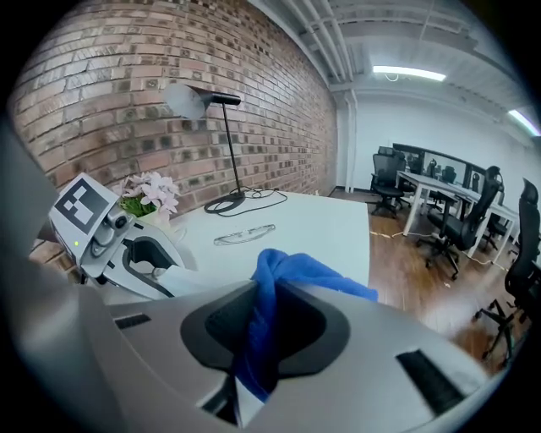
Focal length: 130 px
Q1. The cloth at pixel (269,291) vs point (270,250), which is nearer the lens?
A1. cloth at pixel (269,291)

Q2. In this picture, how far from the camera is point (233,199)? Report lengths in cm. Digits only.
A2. 54.4

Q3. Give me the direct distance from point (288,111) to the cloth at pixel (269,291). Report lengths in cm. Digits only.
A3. 126.5

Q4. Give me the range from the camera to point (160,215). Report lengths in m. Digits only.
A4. 0.289

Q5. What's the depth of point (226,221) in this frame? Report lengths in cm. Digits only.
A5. 38.2

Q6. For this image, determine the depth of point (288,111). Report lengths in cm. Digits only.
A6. 90.9

